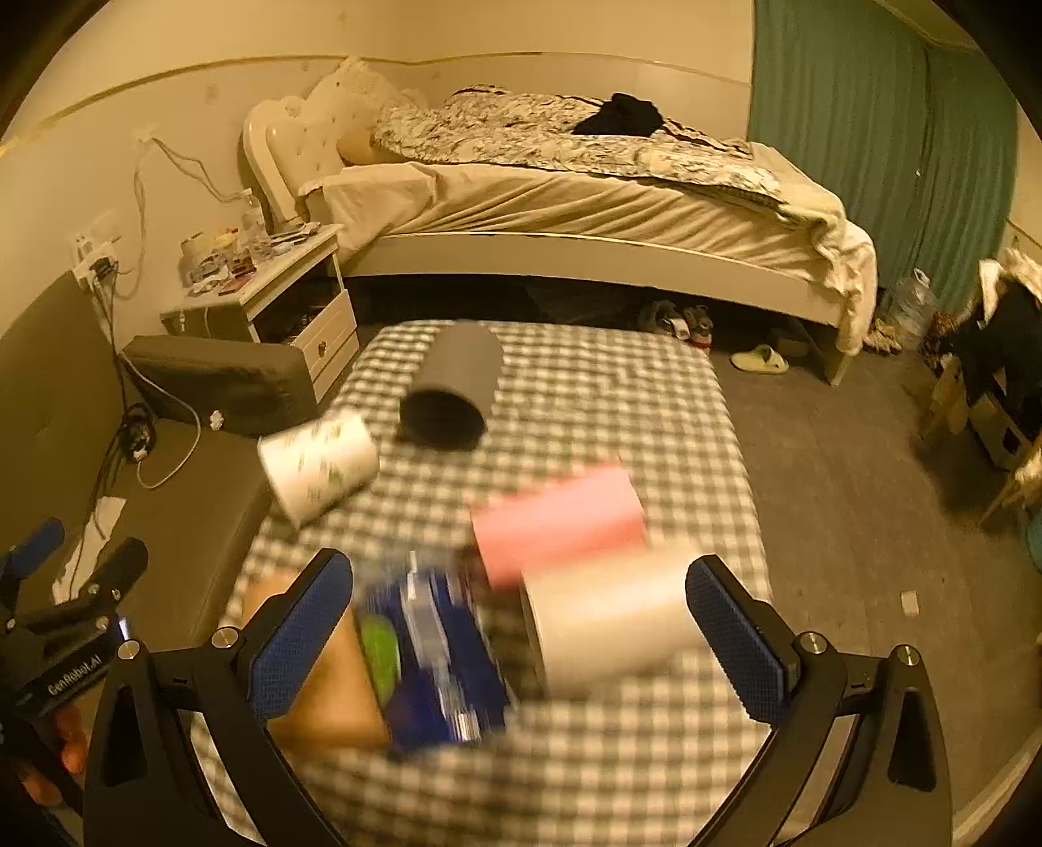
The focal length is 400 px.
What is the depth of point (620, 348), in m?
0.426
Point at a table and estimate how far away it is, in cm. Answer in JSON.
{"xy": [587, 404], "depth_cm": 36.5}
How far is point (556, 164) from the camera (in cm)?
96.0
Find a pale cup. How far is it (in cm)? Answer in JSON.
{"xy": [613, 626], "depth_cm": 17.0}
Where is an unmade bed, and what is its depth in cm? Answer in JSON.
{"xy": [587, 196], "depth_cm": 95.8}
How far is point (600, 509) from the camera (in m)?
0.222
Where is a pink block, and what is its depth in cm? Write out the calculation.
Location: (561, 522)
Opposite edges: (478, 548), (639, 500)
Span in the image = √((639 − 478)² + (548 − 500)²) = 168 px
Real span ≈ 9.5 cm
Depth = focal length × real span / span in the image = 400 × 9.5 / 168 = 22.6 cm
